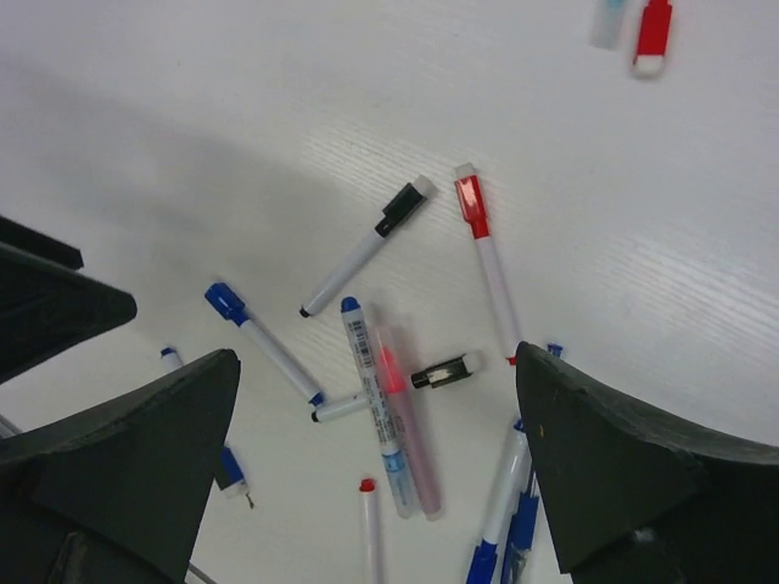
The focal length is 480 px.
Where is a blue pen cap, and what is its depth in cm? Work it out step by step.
Position in the image: (220, 295)
Edge pixels: (210, 286), (245, 321)
Apparent span = √((245 - 210)² + (321 - 286)²) = 49 px
True span ≈ 3.2 cm
Depth = focal length × true span / apparent span = 480 × 3.2 / 49 = 31.3 cm
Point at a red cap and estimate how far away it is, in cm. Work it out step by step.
Position in the image: (469, 191)
Edge pixels: (462, 166), (480, 237)
Apparent span = √((480 - 462)² + (237 - 166)²) = 73 px
True span ≈ 4.1 cm
Depth = focal length × true span / apparent span = 480 × 4.1 / 73 = 27.0 cm
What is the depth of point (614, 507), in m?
0.08
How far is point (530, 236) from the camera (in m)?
0.26
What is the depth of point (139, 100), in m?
0.33
